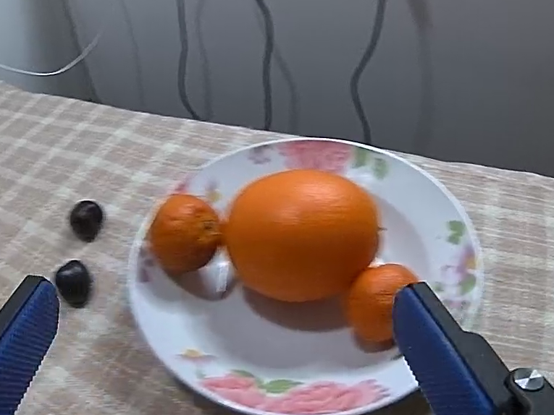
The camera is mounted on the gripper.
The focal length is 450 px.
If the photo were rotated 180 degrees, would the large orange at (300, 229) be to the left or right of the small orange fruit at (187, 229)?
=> left
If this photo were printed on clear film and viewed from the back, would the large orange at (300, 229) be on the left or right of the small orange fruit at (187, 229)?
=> left
